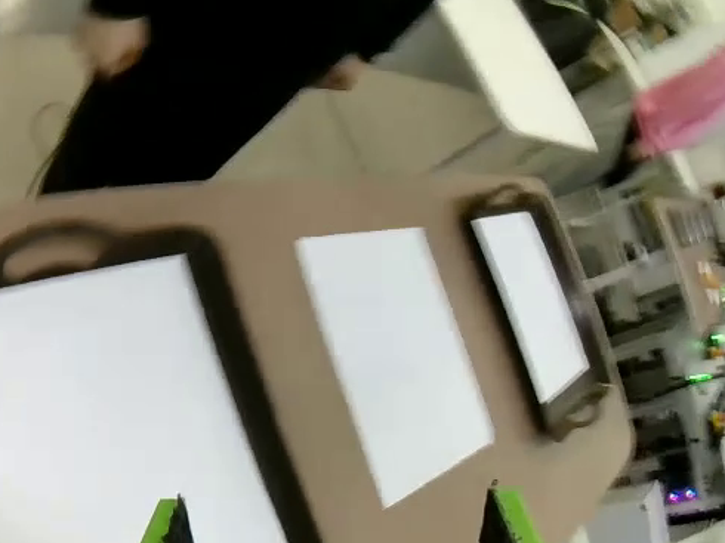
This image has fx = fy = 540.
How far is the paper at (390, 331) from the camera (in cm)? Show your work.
Physical size ≈ 29.5 cm
Edges: (357, 234), (440, 473)
Size in the image = √((440 - 357)² + (473 - 234)²) = 253 px
Distance = focal length · physical size / size in the image = 540 · 29.5 / 253 = 63.0 cm
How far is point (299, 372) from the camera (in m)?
0.52
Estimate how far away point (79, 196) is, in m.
0.43
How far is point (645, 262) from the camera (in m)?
1.94
